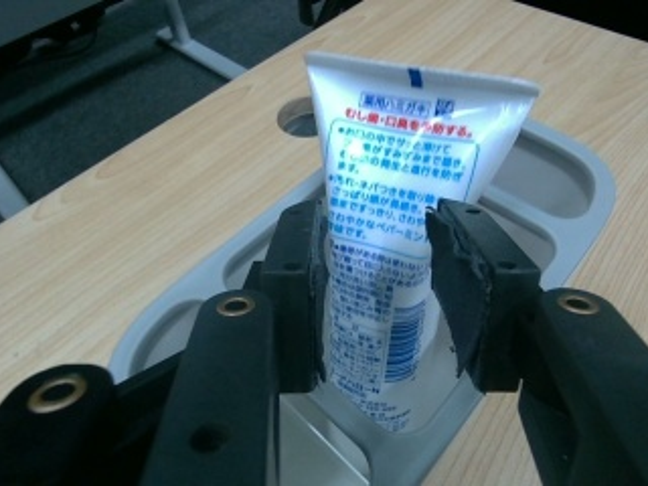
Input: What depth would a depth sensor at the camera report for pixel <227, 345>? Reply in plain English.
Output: That's 6.6 centimeters.
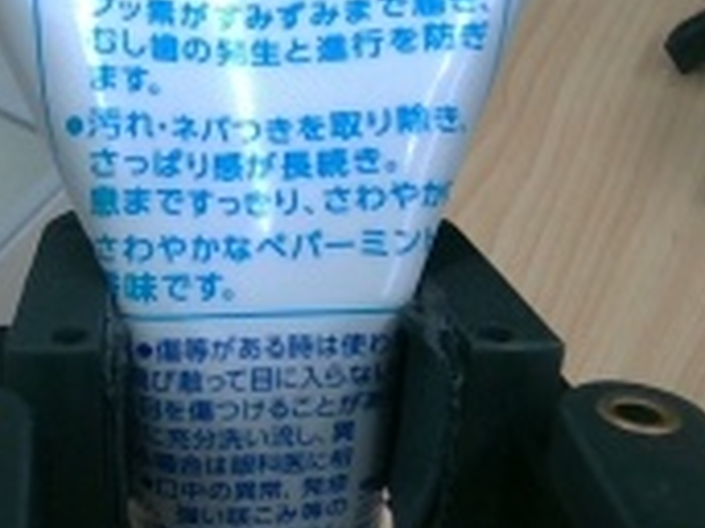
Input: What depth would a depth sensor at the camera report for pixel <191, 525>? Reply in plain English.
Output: That's 9.4 centimeters.
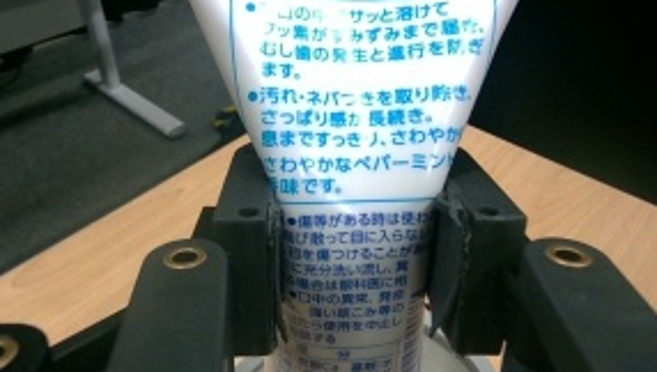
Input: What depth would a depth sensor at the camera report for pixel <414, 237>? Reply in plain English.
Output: That's 9.3 centimeters.
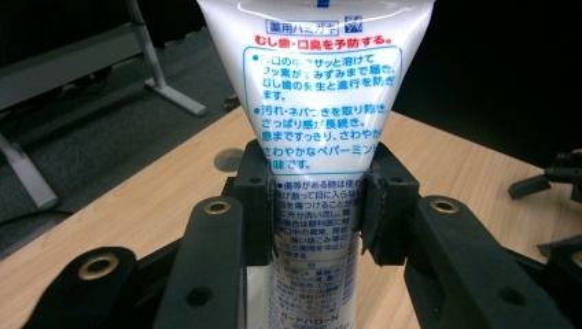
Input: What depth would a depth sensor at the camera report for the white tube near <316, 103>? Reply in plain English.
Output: That's 8.5 centimeters.
